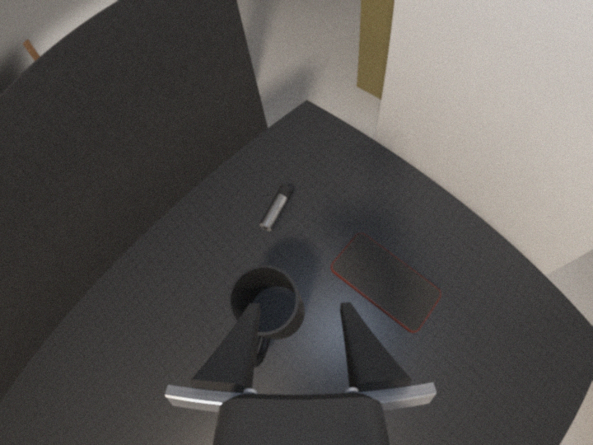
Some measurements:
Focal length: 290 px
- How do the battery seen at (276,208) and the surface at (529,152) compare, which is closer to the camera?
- Going with the battery seen at (276,208).
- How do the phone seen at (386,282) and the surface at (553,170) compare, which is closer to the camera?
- Going with the phone seen at (386,282).
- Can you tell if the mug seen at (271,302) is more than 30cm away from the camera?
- Yes.
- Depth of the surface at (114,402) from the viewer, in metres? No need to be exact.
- 0.31m, roughly.
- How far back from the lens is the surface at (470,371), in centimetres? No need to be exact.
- The camera is 30cm from the surface at (470,371).
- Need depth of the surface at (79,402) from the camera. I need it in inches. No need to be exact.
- It's 12in away.
